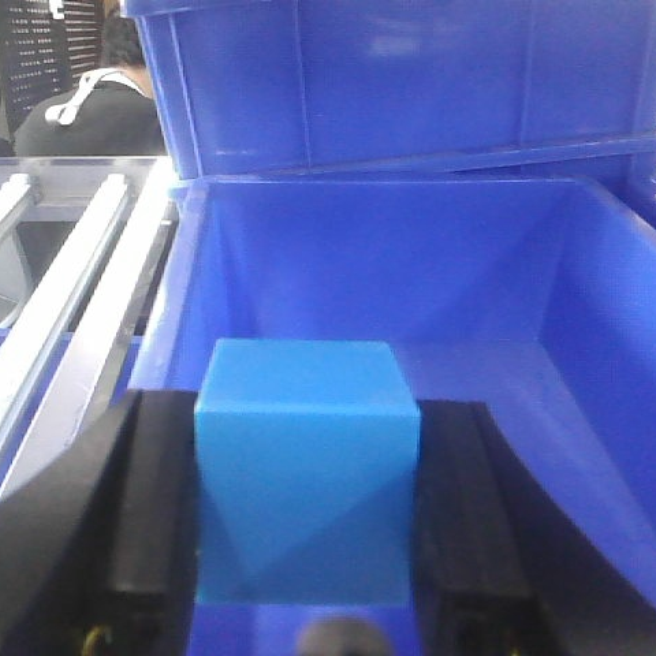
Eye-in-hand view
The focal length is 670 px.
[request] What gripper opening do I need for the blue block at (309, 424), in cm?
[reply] Just about 3.2cm.
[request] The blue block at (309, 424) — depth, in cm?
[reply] It's about 10.0cm away.
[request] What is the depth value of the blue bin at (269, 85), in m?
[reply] Somewhere near 0.569m.
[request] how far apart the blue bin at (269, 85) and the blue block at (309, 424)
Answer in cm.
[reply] They're about 50.9cm apart.
